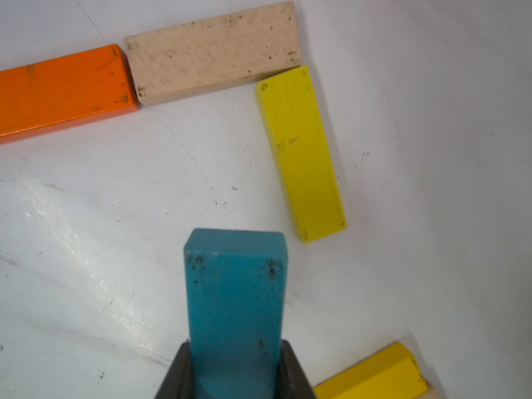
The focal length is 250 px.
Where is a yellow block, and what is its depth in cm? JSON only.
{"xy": [284, 93], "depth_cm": 13.6}
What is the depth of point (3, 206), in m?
0.147
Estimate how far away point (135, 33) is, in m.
0.140
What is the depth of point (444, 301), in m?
0.179
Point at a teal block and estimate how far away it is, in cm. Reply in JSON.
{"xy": [236, 263], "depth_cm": 6.6}
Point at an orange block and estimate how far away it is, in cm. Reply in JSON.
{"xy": [65, 91], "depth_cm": 12.8}
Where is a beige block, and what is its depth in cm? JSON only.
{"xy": [226, 51], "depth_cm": 13.0}
